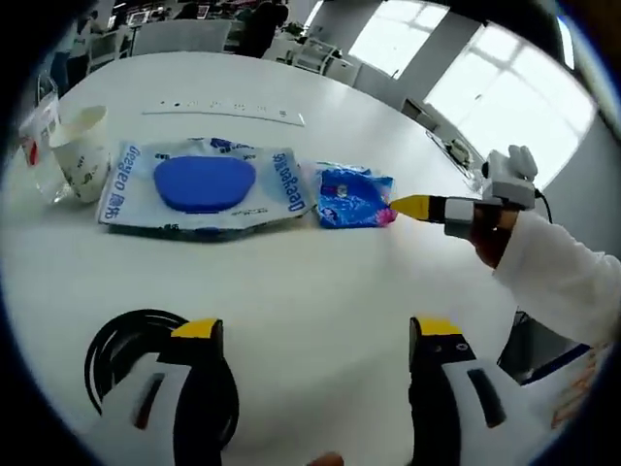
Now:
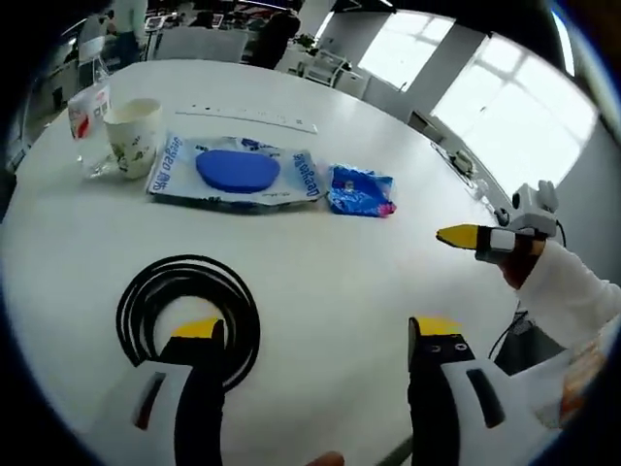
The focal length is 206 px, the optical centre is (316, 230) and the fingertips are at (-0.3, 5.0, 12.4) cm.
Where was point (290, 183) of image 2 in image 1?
[269, 193]
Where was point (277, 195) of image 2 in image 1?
[252, 213]
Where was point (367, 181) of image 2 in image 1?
[363, 183]
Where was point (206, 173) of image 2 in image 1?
[164, 190]
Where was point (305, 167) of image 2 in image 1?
[286, 171]
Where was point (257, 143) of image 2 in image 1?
[229, 143]
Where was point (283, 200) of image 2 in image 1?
[259, 220]
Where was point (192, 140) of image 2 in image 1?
[151, 147]
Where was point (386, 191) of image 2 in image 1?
[385, 194]
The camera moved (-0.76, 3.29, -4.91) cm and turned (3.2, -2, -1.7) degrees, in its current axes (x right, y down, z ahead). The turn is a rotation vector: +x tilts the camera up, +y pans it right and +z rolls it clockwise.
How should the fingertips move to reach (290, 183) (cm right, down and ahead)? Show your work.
Same point in image 1: (269, 193)
Lens distortion: small
Without the rotation = (269, 193) rotated by (-3.2, 2, 1.7) degrees = (278, 204)
Disparity in y = 204 - 183 = 21 px
Pixels from centre = 204 - 230 = -26 px
Depth = (focal length * move down - pixels from centre * move ahead) / disparity = (206 * 3.29 - (-26) * (-4.91)) / 21 = (677.74 - 127.66) / 21 = 550.08 / 21 = 26.2 cm
Right of the camera = (x - centre x) * depth / focal length = (290 - 316) * 26.2 / 206 = -3.3 cm
Down from the camera = (y - centre y) * depth / focal length = (183 - 230) * 26.2 / 206 = -6.0 cm
From the fingertips = (right, down, depth) - fingertips = (-3.3, -6.0, 26.2) - (-0.3, 5.0, 12.4) = (-3.0, -11.0, 13.8) cm
Between the fingers? no
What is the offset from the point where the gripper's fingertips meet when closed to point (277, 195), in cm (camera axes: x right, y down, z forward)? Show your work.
Same point in image 1: (252, 213)
Lens distortion: small
Without the rotation = (252, 213) rotated by (-3.2, 2, 1.7) degrees = (260, 223)
Disparity in y = 223 - 195 = 28 px
Pixels from centre = 223 - 230 = -7 px
Depth = (focal length * move down - pixels from centre * move ahead) / disparity = (206 * 3.29 - (-7) * (-4.91)) / 28 = (677.74 - 34.37) / 28 = 643.37 / 28 = 23.0 cm
Right of the camera = (x - centre x) * depth / focal length = (277 - 316) * 23.0 / 206 = -4.4 cm
Down from the camera = (y - centre y) * depth / focal length = (195 - 230) * 23.0 / 206 = -3.9 cm
From the fingertips = (right, down, depth) - fingertips = (-4.4, -3.9, 23.0) - (-0.3, 5.0, 12.4) = (-4.1, -8.9, 10.6) cm
Between the fingers? no
